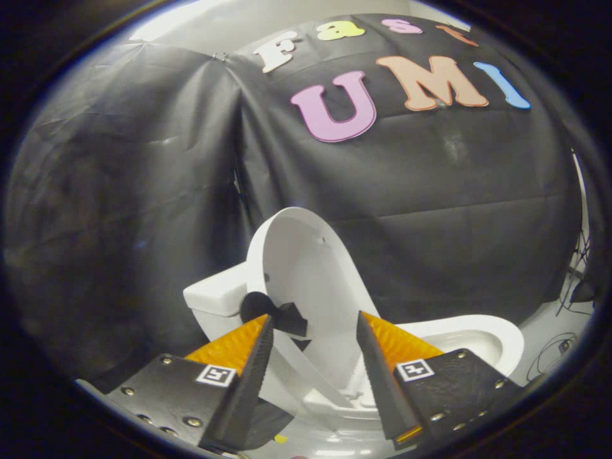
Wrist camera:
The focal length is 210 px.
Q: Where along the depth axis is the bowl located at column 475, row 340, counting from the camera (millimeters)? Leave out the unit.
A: 284
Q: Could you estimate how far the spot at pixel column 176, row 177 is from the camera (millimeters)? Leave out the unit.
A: 499
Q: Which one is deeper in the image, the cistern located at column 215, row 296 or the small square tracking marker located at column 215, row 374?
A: cistern
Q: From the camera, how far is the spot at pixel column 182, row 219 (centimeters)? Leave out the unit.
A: 50.2
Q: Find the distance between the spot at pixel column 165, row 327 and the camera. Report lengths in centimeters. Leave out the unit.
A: 40.9
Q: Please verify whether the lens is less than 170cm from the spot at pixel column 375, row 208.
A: Yep.
